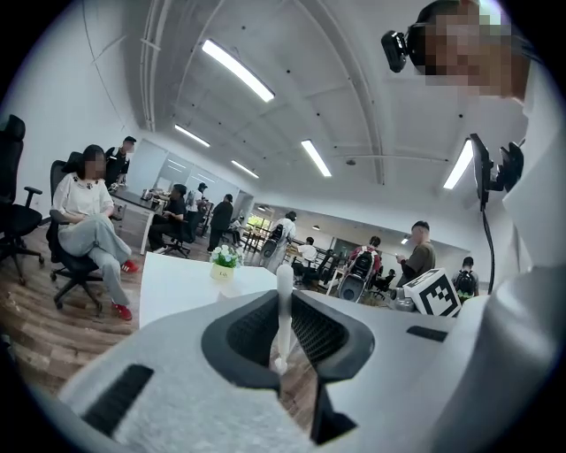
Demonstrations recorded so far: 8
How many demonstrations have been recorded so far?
So far, 8 demonstrations have been recorded.
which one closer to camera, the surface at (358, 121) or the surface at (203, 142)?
It's the surface at (358, 121).
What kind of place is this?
It looks like a large office or workshop space with a wood-look floor and long ceiling lights.
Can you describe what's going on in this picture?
A fisheye view past a gripper with dark ribbed jaws shows a busy indoor room where several people sit or stand, with a small potted plant with white flowers on a white table nearby.
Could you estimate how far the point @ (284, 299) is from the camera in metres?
Maybe 0.10 m.
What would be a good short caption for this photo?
Gripper's-eye view of a busy workspace
